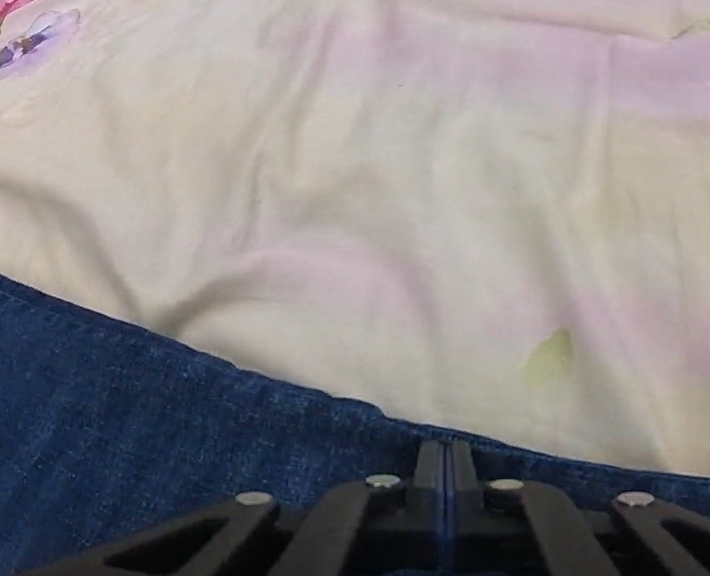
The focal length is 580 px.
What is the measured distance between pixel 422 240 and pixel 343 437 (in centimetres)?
6.8

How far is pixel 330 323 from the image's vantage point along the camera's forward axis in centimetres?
17.8

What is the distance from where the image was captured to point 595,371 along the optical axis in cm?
14.9

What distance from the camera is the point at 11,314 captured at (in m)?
0.21

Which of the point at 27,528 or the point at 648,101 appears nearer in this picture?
the point at 27,528

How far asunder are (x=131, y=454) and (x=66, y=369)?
0.05 m

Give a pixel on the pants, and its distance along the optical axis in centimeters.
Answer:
(18, 415), 18.3 centimeters

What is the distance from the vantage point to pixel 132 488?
15.8 cm

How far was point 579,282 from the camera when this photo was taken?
164 mm

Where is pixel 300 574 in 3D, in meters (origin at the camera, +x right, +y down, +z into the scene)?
(-0.008, 0.035, 0.068)

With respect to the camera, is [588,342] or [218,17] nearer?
[588,342]

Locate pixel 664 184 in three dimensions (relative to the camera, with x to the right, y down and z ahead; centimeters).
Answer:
(10.1, -3.6, 17.4)

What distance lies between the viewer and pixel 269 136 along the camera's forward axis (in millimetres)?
230

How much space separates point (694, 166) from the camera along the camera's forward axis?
0.574 feet

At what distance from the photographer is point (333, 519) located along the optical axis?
0.08 metres

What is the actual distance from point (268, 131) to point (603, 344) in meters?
0.15

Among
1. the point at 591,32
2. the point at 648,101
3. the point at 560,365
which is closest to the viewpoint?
the point at 560,365

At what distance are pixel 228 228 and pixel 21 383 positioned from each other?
0.10 m
